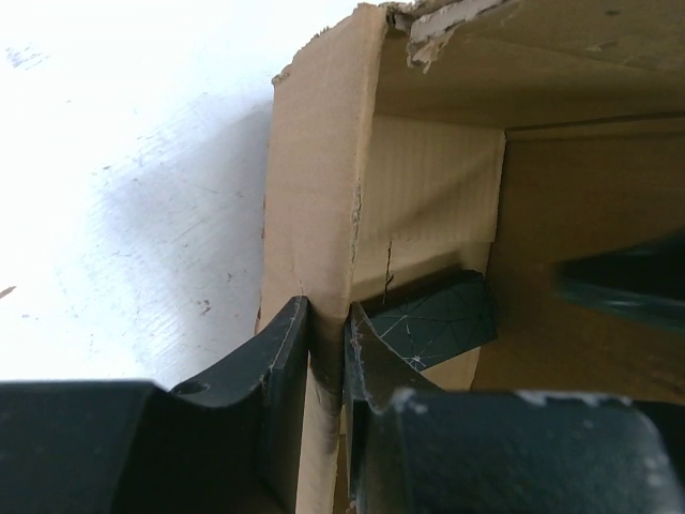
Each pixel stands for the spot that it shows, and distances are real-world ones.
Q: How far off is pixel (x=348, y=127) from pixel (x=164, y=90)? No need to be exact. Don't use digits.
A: nineteen centimetres
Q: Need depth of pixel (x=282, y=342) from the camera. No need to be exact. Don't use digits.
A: ten centimetres
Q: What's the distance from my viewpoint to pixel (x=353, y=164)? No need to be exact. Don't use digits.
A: eleven centimetres
